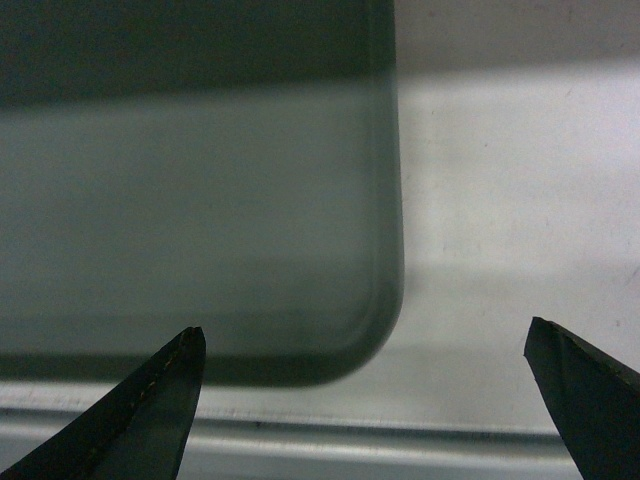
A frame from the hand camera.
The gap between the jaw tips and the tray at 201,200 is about 10 cm.
